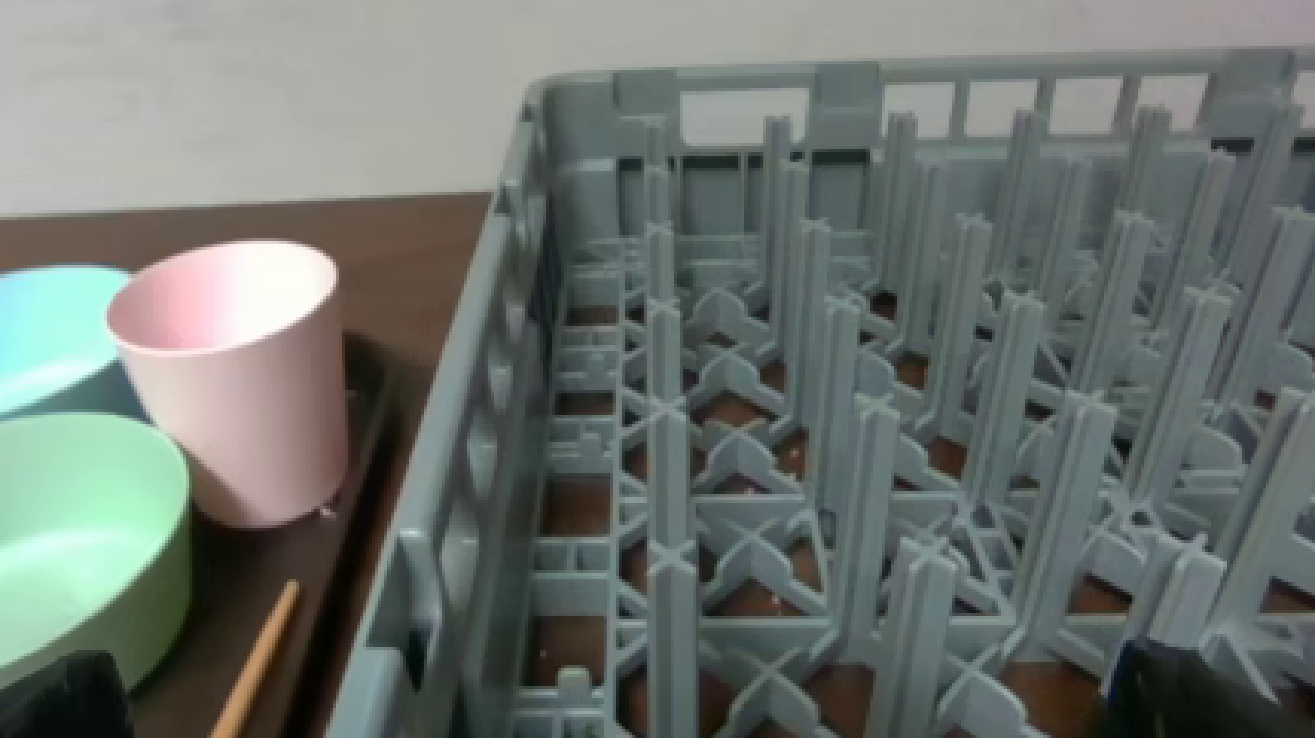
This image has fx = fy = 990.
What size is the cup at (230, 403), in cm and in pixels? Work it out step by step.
True span ≈ 10.0 cm
Opposite edges: (218, 245), (240, 525)
Span in pixels = √((240 − 218)² + (525 − 245)²) = 281 px
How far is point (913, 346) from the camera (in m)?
0.430
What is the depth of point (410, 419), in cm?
41.3
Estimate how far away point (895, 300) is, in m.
0.476
